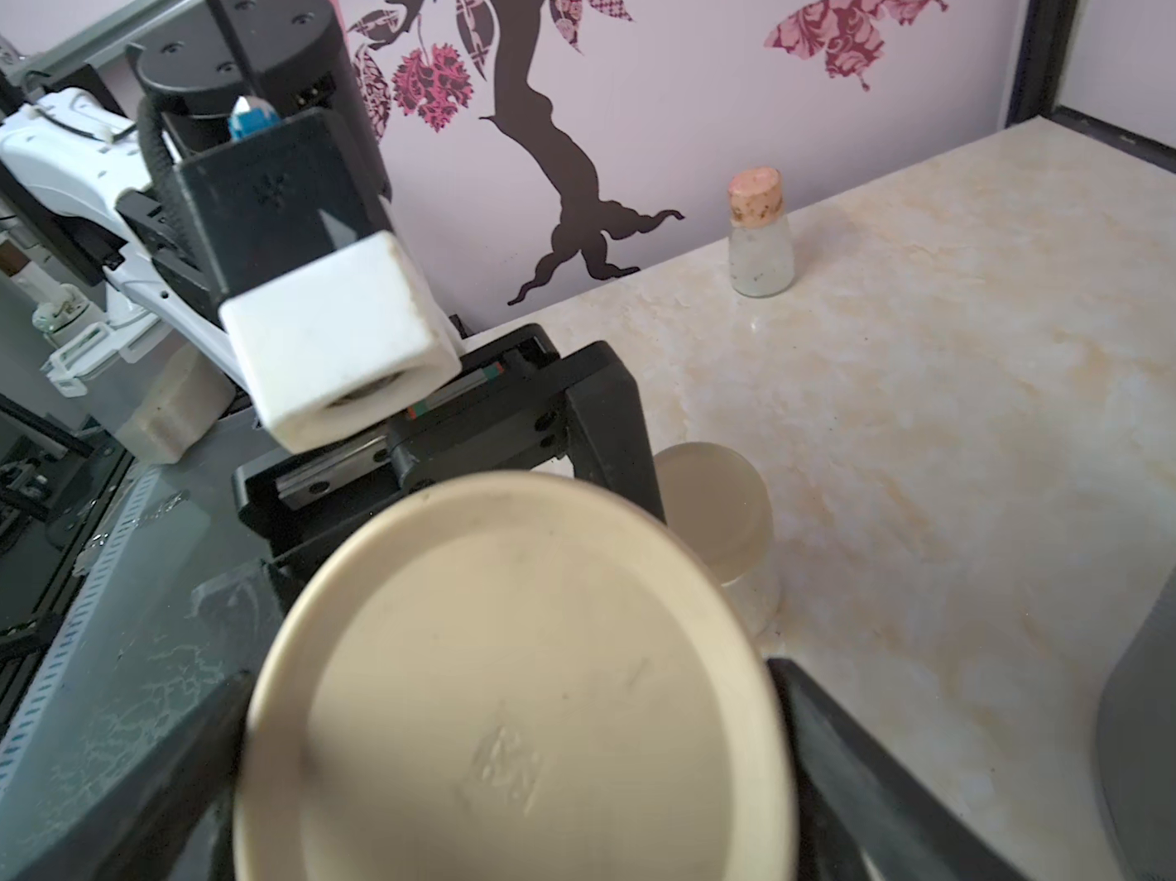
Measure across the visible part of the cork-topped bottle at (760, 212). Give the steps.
Real size ≈ 12.2 cm
Endpoints: (760, 167), (762, 296)
Apparent size = √((762 - 760)² + (296 - 167)²) = 129 px
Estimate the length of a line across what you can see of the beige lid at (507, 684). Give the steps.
Real size ≈ 7.5 cm
Endpoints: (256, 684), (770, 684)
Apparent size = 770 - 256 = 514 px
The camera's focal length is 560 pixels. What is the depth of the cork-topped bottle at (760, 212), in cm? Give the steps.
Depth = focal length × real size / apparent size = 560 × 12.2 / 129 = 53.0 cm
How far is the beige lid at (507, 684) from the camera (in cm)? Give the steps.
Depth = focal length × real size / apparent size = 560 × 7.5 / 514 = 8.2 cm
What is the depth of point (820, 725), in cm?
7.7
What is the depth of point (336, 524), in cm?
16.4
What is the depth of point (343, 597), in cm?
8.7
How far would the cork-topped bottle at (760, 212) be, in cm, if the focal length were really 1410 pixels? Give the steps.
Depth = focal length × real size / apparent size = 1410 × 12.2 / 129 = 133.3 cm
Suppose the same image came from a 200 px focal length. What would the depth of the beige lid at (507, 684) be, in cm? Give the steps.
Depth = focal length × real size / apparent size = 200 × 7.5 / 514 = 2.9 cm
